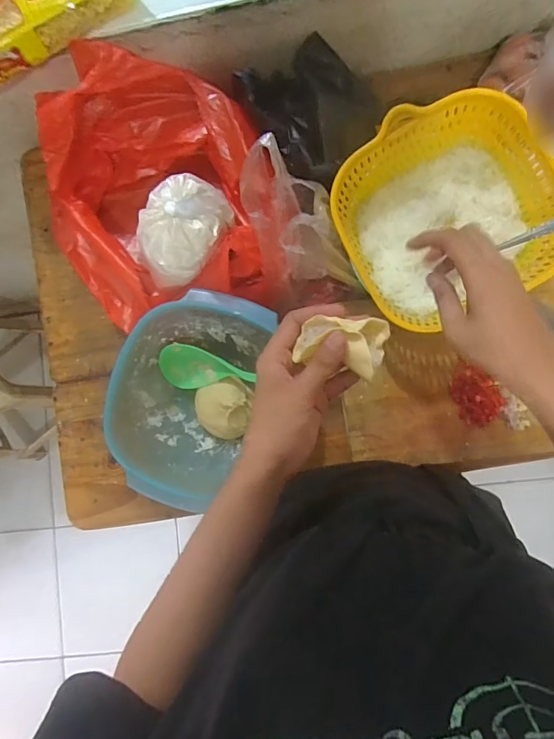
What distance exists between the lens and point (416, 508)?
38.1cm

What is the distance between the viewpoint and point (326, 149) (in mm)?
525

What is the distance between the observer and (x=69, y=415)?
632 mm

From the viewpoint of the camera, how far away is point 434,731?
0.631 ft

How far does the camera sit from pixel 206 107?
21.84 inches

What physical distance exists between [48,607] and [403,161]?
1.527 metres

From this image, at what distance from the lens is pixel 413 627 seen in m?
0.250

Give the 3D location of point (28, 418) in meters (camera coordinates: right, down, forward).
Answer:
(-0.776, 0.152, 1.366)

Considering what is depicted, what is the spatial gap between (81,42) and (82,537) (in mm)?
1349

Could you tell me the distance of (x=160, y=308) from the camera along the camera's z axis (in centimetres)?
52.8

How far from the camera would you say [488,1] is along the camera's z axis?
545 mm

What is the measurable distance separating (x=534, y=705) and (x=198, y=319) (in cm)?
47.4

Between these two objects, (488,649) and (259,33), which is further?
(259,33)

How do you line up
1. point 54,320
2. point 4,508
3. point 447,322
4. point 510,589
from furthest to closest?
1. point 4,508
2. point 54,320
3. point 447,322
4. point 510,589

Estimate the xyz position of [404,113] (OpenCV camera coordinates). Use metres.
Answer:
(0.136, -0.273, 0.467)

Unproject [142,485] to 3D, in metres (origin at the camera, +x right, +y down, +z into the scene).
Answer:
(-0.157, 0.135, 0.511)

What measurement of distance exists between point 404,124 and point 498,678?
49.4cm

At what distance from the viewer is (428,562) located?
0.305m

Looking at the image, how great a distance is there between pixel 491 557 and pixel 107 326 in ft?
1.805

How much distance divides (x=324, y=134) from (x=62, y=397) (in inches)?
19.70

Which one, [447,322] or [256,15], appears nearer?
[447,322]

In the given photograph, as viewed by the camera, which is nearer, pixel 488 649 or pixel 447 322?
pixel 488 649

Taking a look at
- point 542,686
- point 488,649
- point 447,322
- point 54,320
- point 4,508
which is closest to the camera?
point 542,686
